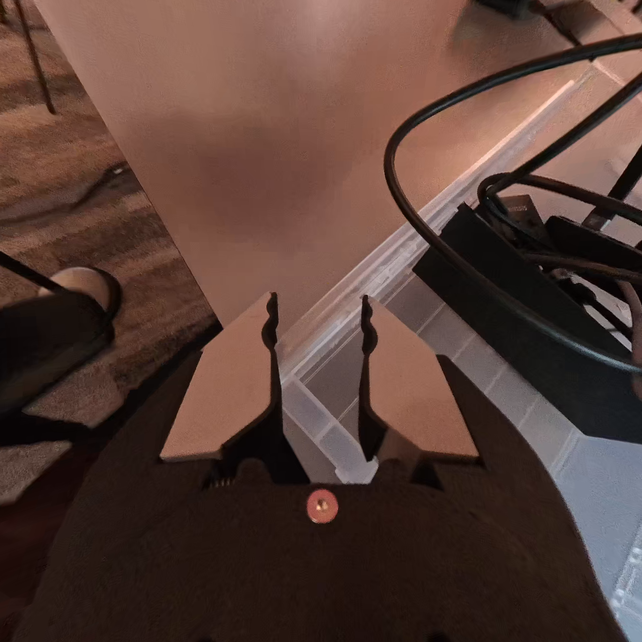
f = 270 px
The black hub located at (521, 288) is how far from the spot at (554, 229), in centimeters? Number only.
5.7
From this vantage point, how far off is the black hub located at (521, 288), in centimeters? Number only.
16.3
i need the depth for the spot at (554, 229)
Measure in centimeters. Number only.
18.0
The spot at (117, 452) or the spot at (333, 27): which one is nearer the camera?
spot at (117, 452)
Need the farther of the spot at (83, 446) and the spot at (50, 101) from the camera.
spot at (50, 101)
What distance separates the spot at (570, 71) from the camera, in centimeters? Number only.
35.2
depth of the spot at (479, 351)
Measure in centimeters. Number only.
22.1
